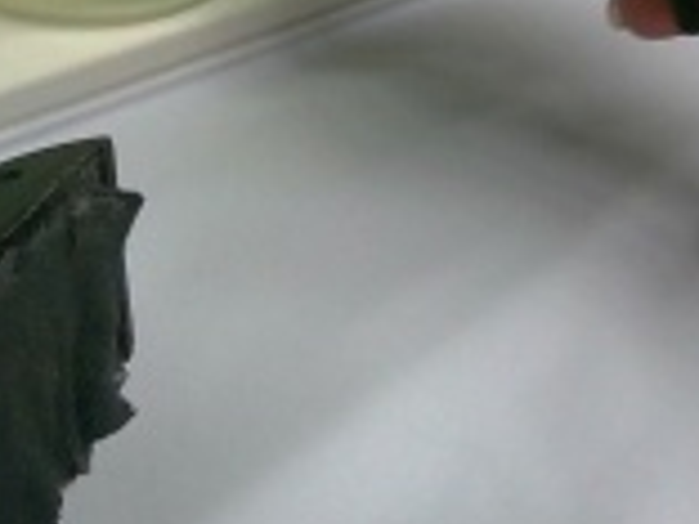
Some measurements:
(1) Looking at this photo, what's the depth of point [651, 100]?
(A) 2613 mm
(B) 1204 mm
(C) 256 mm
(D) 555 mm
Solution: C
(2) I'd like the distance from the camera to point [154, 517].
(A) 154 mm
(B) 241 mm
(C) 99 mm
(D) 63 mm
Solution: A
(3) Where along the depth axis is point [620, 226], counting from the camera?
(A) 143 mm
(B) 61 mm
(C) 94 mm
(D) 220 mm
Solution: D
(4) distance camera point [100, 212]
(A) 34 mm
(B) 91 mm
(C) 21 mm
(D) 56 mm
Solution: B
(5) Compute the depth of point [602, 293] in camera coordinates.
(A) 205 mm
(B) 380 mm
(C) 703 mm
Solution: A
(6) does the camera sit more than 310 mm from point [387, 387]
(A) Yes
(B) No
Solution: B
